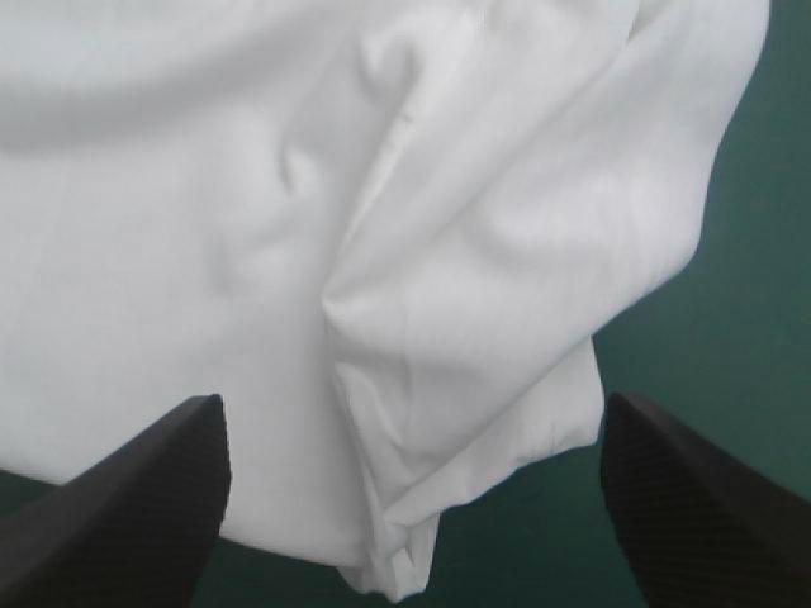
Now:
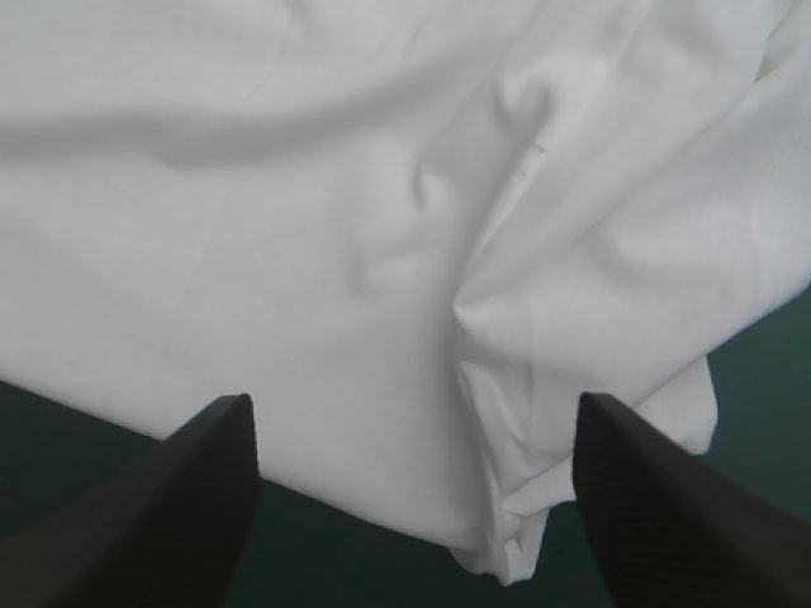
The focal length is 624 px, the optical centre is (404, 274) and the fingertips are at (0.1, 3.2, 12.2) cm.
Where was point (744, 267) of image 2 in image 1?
[623, 244]
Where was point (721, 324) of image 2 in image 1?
[600, 307]
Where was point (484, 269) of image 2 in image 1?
[355, 257]
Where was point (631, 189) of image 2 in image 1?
[505, 161]
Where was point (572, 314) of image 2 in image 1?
[448, 303]
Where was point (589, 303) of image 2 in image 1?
[466, 290]
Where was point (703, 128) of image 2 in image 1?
[576, 91]
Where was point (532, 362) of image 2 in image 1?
[407, 359]
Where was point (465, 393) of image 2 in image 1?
[341, 397]
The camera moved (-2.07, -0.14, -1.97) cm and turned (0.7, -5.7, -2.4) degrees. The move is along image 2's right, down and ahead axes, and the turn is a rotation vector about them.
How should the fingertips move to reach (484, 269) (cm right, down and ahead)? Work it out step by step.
In image 1: (355, 257)
Lens distortion: small
With the camera's turn undone = (355, 257) rotated by (-0.7, 5.7, 2.4) degrees = (418, 264)
Disparity in x = 418 - 484 = -66 px
Pixels from centre = 418 - 404 = 14 px
Depth = (focal length * move right - pixels from centre * move ahead) / disparity = (624 * (-2.07) - 14 * (-1.97)) / (-66) = (-1291.68 - (-27.58)) / (-66) = -1264.1 / (-66) = 19.2 cm
Right of the camera = (x - centre x) * depth / focal length = (484 - 404) * 19.2 / 624 = 2.5 cm
Down from the camera = (y - centre y) * depth / focal length = (269 - 274) * 19.2 / 624 = -0.2 cm
Offset = (right, down, depth) - fingertips = (2.5, -0.2, 19.2) - (0.1, 3.2, 12.2) = (2.4, -3.4, 7.0) cm
If I closed now, would that point be between the fingertips? no
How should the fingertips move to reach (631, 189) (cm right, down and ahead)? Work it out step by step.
In image 1: (505, 161)
Lens distortion: small
With the camera's turn undone = (505, 161) rotated by (-0.7, 5.7, 2.4) degrees = (574, 172)
Disparity in x = 574 - 631 = -57 px
Pixels from centre = 574 - 404 = 170 px
Depth = (focal length * move right - pixels from centre * move ahead) / disparity = (624 * (-2.07) - 170 * (-1.97)) / (-57) = (-1291.68 - (-334.9)) / (-57) = -956.78 / (-57) = 16.8 cm
Right of the camera = (x - centre x) * depth / focal length = (631 - 404) * 16.8 / 624 = 6.1 cm
Down from the camera = (y - centre y) * depth / focal length = (189 - 274) * 16.8 / 624 = -2.3 cm
Offset = (right, down, depth) - fingertips = (6.1, -2.3, 16.8) - (0.1, 3.2, 12.2) = (6.0, -5.5, 4.6) cm
If I closed now, would that point be between the fingertips? no
